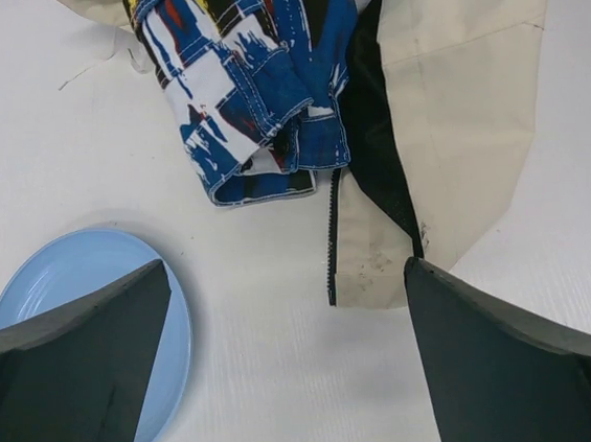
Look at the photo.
(1) How far away does the spot at (x=81, y=406) sit from the point where this was shot (inches)?
Solution: 3.4
(2) From the camera's viewpoint, is the spot at (x=165, y=103) closer in than the black zipper located at (x=333, y=247)?
Solution: No
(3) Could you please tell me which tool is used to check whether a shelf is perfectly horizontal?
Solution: A spirit level
(4) Of the two, the spot at (x=525, y=229) and the spot at (x=506, y=325), which is closest to the camera?
Solution: spot at (x=506, y=325)
(5) Please estimate how far the spot at (x=525, y=229) lies from the spot at (x=81, y=406). (Unit: inches)
Solution: 11.8
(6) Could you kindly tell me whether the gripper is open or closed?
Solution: It is open.
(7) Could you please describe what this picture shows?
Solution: Two dark gripper fingers reach over a white surface with a round light blue plate-like object, a cream fabric item with a zipper, and a crumpled blue, white and red patterned cloth.
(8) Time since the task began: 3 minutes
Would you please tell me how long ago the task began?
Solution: The task began 3 minutes ago.
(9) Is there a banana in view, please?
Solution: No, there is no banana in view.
